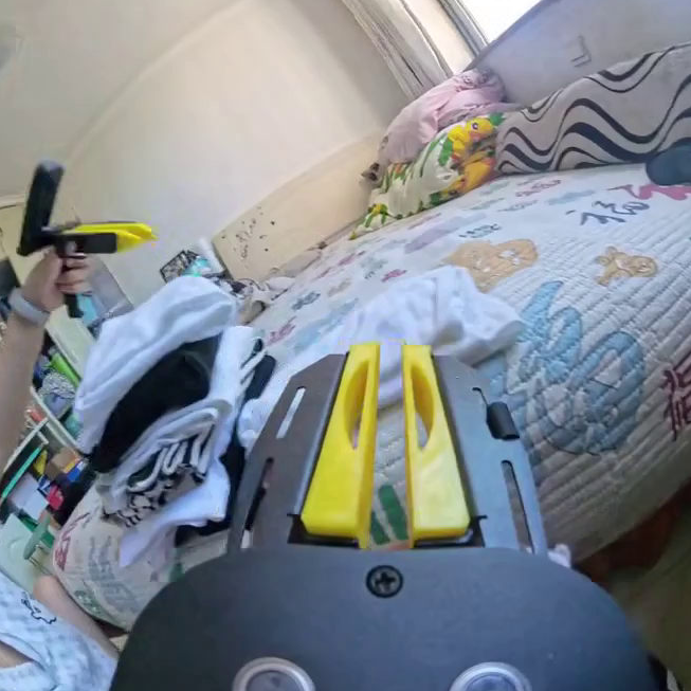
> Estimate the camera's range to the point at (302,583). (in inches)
1.7 in
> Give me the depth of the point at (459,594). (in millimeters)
38 mm
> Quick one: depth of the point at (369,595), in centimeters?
4.1 cm
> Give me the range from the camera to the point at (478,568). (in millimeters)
41 mm
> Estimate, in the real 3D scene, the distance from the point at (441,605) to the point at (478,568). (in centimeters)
1.0 cm
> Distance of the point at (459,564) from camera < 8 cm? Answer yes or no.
yes
